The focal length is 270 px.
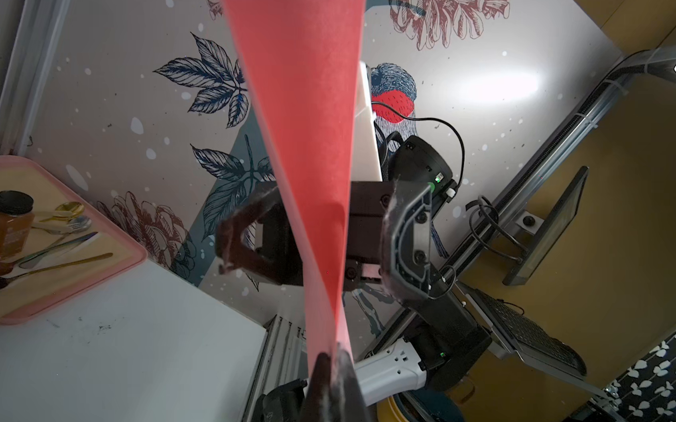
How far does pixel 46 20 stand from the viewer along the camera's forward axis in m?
0.518

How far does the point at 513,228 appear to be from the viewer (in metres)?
0.641

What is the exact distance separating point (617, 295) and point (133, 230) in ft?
4.335

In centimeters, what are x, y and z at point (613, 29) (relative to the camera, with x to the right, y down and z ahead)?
(64.8, -40.0, 64.8)

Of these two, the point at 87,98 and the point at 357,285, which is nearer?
the point at 357,285

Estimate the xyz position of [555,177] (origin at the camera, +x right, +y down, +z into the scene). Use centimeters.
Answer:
(51.1, -7.5, 64.8)

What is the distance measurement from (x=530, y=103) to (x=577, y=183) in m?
0.220

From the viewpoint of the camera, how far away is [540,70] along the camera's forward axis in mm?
571

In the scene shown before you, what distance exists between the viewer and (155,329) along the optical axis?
0.510 m

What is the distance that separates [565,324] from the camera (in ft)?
2.629

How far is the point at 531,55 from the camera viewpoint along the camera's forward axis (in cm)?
56.3

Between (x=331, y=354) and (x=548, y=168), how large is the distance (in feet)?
2.326

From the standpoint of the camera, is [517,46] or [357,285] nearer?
[357,285]

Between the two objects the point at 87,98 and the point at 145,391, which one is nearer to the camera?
the point at 145,391

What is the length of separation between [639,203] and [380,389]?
806mm

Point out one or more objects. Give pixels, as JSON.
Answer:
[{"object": "paper", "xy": [314, 141]}]

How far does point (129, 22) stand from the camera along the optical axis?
1.751ft

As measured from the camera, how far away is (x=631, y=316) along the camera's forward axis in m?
0.796
